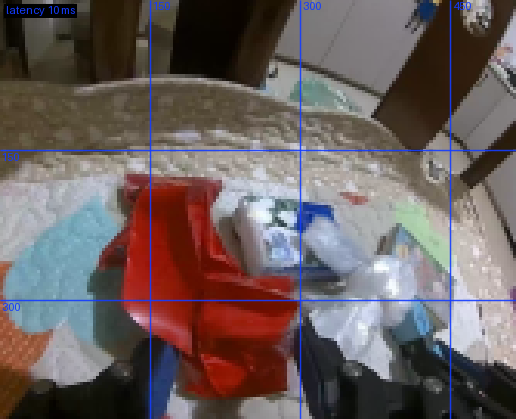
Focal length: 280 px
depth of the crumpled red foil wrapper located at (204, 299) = 9.5 centimetres
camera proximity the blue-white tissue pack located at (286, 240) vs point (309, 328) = Point (309, 328)
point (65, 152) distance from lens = 17.1 centimetres
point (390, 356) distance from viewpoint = 16.4 centimetres
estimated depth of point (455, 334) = 19.6 centimetres
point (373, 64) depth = 139.8 centimetres
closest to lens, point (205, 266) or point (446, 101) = Point (205, 266)
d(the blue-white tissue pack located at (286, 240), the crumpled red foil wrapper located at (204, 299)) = 6.7 centimetres
